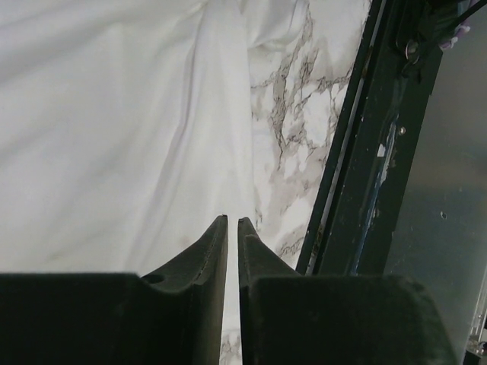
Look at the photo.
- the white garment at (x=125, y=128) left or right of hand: left
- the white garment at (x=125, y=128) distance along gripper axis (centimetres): 7.9
